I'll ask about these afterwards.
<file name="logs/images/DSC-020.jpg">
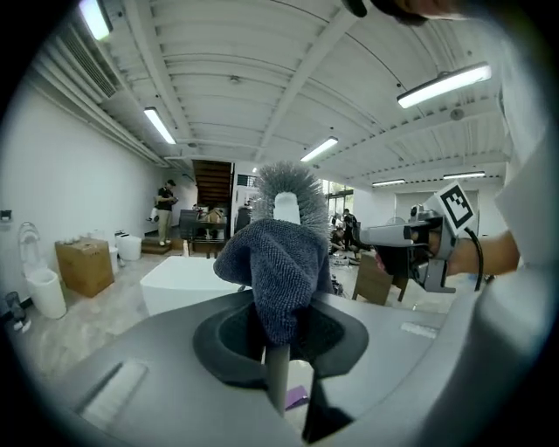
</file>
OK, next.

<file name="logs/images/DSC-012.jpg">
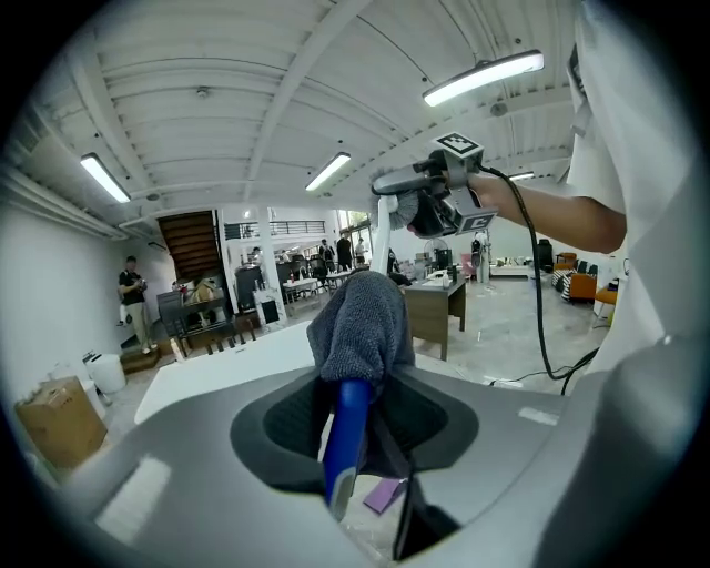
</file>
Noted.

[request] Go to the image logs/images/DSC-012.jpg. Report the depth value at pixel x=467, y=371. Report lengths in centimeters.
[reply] 133 centimeters
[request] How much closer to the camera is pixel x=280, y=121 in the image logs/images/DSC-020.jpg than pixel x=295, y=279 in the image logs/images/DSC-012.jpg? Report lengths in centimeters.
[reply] 171 centimeters
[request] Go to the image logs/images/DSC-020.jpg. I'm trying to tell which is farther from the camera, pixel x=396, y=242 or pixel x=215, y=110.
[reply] pixel x=215, y=110
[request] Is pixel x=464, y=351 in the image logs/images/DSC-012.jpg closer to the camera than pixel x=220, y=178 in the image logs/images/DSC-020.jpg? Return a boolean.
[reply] true
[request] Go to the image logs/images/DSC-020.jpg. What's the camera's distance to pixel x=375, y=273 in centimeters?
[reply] 134 centimeters
